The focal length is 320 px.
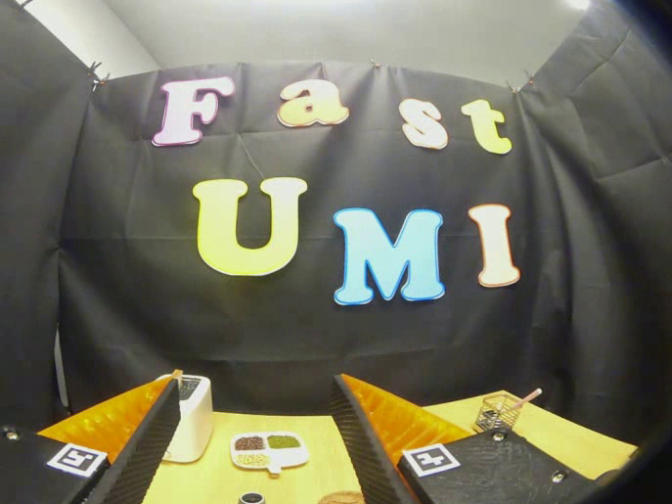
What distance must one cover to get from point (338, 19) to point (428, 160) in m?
1.573

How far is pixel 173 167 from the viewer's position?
2.664 feet

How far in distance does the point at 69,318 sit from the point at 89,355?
140mm

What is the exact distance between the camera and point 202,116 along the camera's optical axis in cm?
87.2

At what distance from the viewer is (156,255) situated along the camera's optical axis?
0.748 metres

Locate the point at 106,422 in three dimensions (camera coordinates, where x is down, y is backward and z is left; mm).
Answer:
(75, -80, 80)

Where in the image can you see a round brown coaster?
[342, 503]

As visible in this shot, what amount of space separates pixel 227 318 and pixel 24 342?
1.917 feet

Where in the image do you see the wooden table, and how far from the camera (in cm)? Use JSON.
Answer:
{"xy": [299, 487], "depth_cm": 39.7}

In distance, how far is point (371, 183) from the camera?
2.999ft

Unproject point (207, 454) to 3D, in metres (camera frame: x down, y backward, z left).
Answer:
(0.468, -0.480, 0.224)

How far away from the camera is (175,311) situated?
0.742m

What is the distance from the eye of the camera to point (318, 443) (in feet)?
1.919

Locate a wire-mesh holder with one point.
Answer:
(498, 412)

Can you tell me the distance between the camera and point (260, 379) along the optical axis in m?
0.762

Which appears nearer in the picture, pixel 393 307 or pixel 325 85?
pixel 393 307

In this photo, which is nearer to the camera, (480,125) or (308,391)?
(308,391)

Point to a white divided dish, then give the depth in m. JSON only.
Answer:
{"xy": [268, 450], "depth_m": 0.521}

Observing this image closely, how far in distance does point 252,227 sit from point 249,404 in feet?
1.806

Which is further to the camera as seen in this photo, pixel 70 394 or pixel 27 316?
pixel 70 394

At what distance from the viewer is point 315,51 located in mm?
1905
